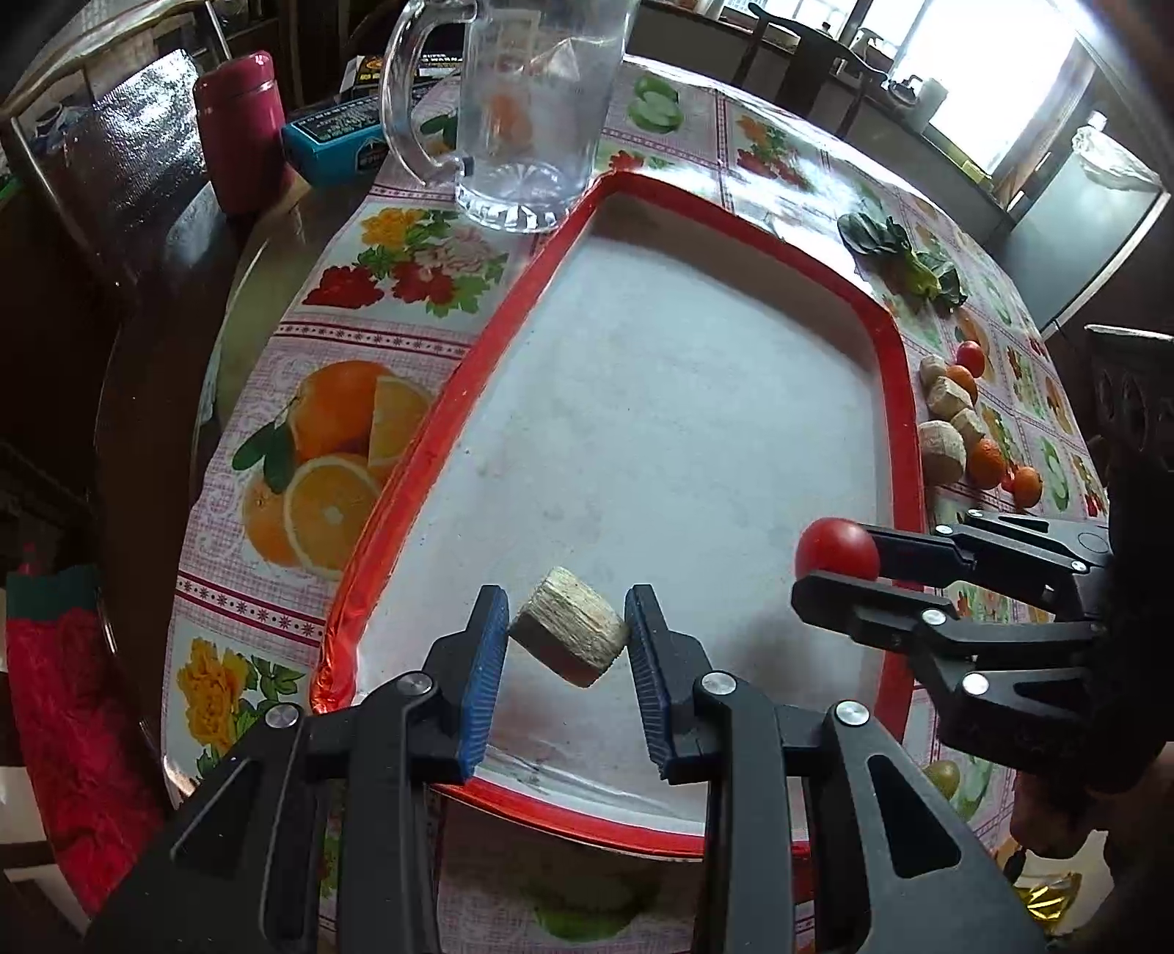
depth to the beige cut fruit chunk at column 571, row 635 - 0.11 m
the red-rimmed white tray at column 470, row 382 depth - 0.15 m
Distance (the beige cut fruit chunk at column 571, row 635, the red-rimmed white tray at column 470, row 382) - 0.09 m
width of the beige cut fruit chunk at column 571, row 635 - 0.03 m
